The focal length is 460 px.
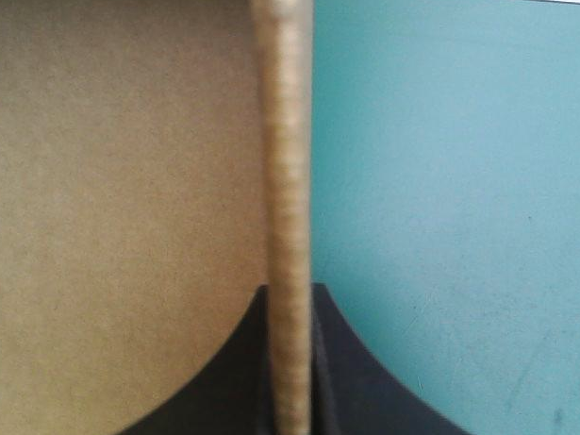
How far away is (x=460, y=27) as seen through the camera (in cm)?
43.9

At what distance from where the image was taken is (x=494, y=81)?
0.416 metres

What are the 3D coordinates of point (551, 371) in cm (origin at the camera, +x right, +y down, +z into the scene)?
(18.8, 11.1, 34.6)

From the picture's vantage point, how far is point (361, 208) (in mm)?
412

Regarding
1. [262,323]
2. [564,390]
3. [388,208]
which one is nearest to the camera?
[262,323]

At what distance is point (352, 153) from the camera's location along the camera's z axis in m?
0.429

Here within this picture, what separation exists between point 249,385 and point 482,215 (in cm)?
35.3

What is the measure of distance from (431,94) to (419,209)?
0.111m

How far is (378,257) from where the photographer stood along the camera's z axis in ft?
1.303

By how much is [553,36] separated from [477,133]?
0.375ft

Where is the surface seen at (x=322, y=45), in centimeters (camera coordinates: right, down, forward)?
(3.3, -17.5, 47.0)

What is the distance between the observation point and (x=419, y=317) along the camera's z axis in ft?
1.237

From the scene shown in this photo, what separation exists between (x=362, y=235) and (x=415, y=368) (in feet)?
0.369

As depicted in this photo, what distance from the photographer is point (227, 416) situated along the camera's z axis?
0.066 meters

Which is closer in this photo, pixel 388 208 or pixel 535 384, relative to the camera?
pixel 535 384

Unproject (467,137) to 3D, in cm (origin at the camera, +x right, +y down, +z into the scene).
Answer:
(15.5, -7.0, 40.8)

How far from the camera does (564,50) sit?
409 mm

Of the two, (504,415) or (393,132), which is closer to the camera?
(504,415)

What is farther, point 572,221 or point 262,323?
point 572,221

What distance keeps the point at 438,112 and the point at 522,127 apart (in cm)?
7.0

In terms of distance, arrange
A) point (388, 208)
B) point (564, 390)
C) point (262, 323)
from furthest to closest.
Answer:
point (388, 208) > point (564, 390) > point (262, 323)

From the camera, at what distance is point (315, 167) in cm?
43.4

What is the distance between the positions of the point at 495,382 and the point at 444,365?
0.036 m
